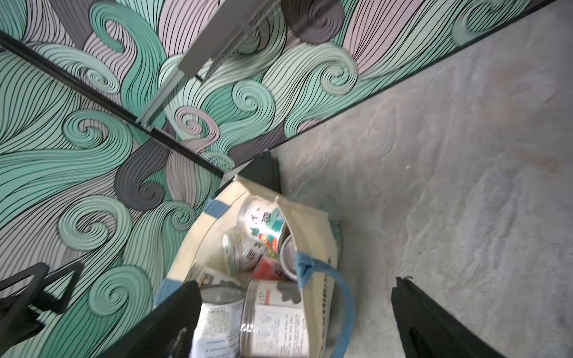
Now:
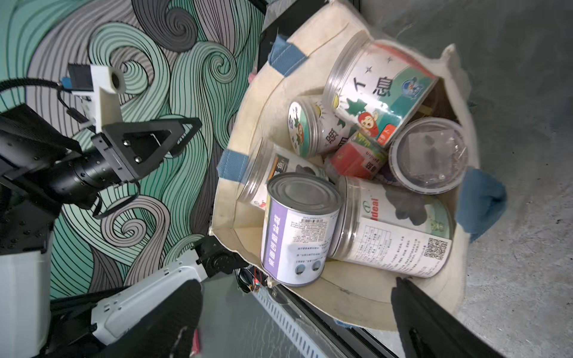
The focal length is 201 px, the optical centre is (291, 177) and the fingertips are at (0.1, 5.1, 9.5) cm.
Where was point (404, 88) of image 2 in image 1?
[276, 217]
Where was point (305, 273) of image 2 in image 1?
out of view
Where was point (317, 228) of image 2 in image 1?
[221, 318]
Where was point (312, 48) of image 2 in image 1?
[231, 201]
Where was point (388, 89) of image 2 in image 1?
[269, 218]
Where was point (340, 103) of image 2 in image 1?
[247, 230]
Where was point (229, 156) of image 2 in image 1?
[167, 284]
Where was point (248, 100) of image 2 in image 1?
[188, 238]
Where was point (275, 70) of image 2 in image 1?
[209, 216]
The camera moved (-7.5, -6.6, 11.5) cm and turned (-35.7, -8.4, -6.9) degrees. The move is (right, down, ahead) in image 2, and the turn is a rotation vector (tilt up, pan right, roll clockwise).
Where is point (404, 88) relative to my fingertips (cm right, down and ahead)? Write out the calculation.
Same point in image 1: (276, 217)
Lens distortion: small
With the camera's turn undone = (276, 217) rotated by (35.7, 8.4, 6.9) degrees = (310, 85)
Parallax in x = 310 − 404 = -94 px
Pixels from centre = 310 − 291 = 19 px
Depth = (focal length × move right − pixels from centre × move ahead) ÷ parallax = (201 × (-7.5) − 19 × 11.5) ÷ (-94) = (-1507.5 − 218.5) ÷ (-94) = -1726 ÷ (-94) = 18.4 cm
Right of the camera ≈ 10.3 cm
Down from the camera ≈ -7.6 cm
Offset = (right, down, depth) − fingertips = (10.3, -7.6, 18.4) − (0.1, 5.1, 9.5) = (10.2, -12.7, 8.9) cm
Would closing now pinch that exact spot? no
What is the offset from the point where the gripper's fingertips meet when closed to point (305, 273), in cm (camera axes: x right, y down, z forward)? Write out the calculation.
Same point in image 1: out of view, so can't triangulate
Estimated depth ≈ 20.1 cm
Right of the camera ≈ 1.4 cm
Down from the camera ≈ 9.0 cm
Offset = (right, down, depth) − fingertips = (1.4, 9.0, 20.1) − (0.1, 5.1, 9.5) = (1.3, 3.9, 10.6) cm
Would closing now pinch that exact spot? no
